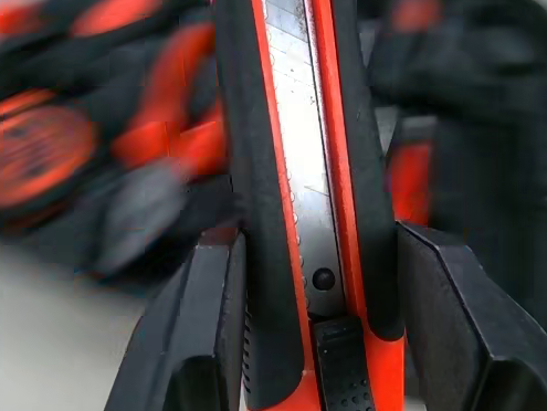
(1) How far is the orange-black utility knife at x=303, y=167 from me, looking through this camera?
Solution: Roughly 10.1cm from the viewpoint.
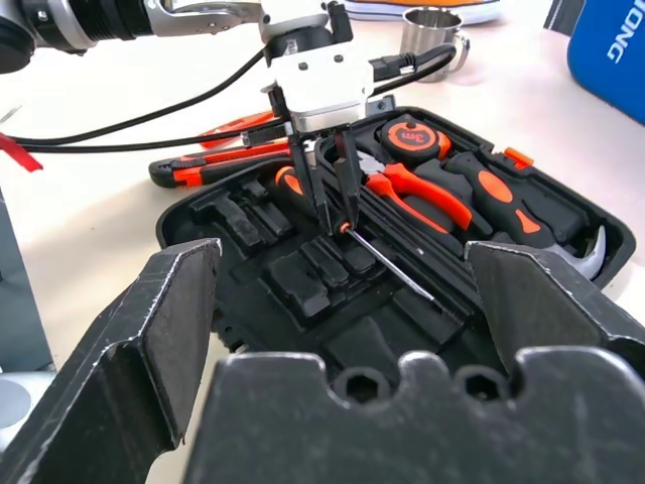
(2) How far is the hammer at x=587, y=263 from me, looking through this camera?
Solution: Roughly 27.7cm from the viewpoint.
